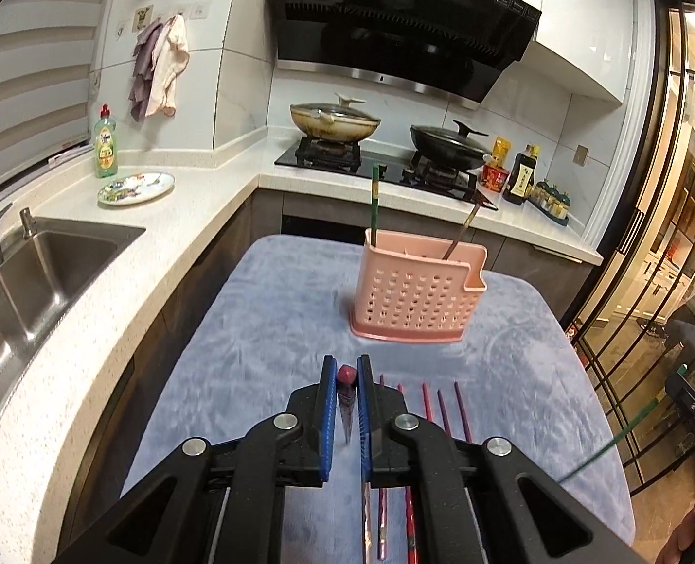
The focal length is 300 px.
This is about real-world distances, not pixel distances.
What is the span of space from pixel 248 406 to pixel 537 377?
0.44 metres

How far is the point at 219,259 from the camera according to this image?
62.5 centimetres

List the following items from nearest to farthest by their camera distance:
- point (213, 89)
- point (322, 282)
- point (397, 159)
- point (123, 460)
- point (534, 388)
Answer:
point (123, 460) < point (534, 388) < point (322, 282) < point (213, 89) < point (397, 159)

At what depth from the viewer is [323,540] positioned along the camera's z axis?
0.20m

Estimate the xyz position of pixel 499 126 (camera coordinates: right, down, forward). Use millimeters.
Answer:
(732, -753, 1169)

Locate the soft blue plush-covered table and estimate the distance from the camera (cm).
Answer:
[268,311], 44.9 cm

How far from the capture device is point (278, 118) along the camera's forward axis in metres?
1.19

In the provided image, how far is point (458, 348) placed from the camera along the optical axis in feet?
1.46

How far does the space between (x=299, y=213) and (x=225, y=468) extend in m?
0.83

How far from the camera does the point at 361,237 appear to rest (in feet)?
2.95

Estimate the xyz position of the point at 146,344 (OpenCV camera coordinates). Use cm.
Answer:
(-28.8, 8.8, 35.1)

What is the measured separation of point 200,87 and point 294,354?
2.440 ft

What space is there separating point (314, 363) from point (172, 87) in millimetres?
815

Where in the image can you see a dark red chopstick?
(347, 408)

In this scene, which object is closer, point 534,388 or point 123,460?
point 123,460

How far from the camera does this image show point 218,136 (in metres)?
0.73

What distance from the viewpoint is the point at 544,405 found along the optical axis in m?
0.36

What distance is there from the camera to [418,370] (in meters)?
0.40

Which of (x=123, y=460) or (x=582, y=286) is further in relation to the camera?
(x=582, y=286)
